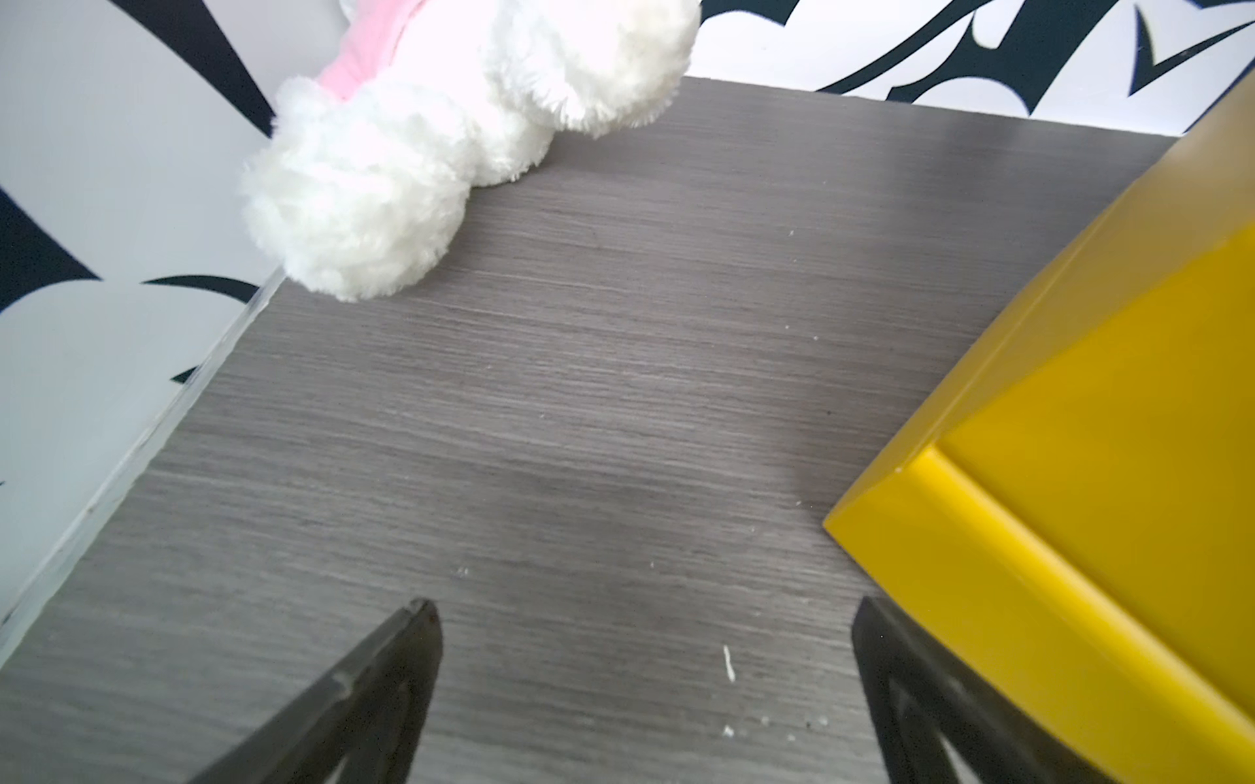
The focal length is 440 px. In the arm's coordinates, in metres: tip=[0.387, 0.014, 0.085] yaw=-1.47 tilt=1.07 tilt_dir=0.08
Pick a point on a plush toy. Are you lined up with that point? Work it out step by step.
Plush toy: pixel (446, 93)
Where the gripper would land if it went straight down: (632, 652)
Offset right in the image ≈ -0.092 m
Offset up in the image ≈ 0.208 m
Image right, in the arm's axes = (cos(yaw), sin(yaw)) = (cos(-1.47), sin(-1.47)) = (0.101, -0.995)
Image up, in the arm's axes = (-sin(yaw), cos(yaw)) = (0.995, 0.101)
Move = offset right * image right + offset up * image up = -0.092 * (0.101, -0.995) + 0.208 * (0.995, 0.101) = (0.198, 0.113) m
Goal = tip + move = (0.387, 0.014) + (0.198, 0.113) = (0.585, 0.127) m
Distance to move = sqrt(0.198^2 + 0.113^2) = 0.228 m
Lined up (within 0.02 m)? 0.228 >= 0.02, so no
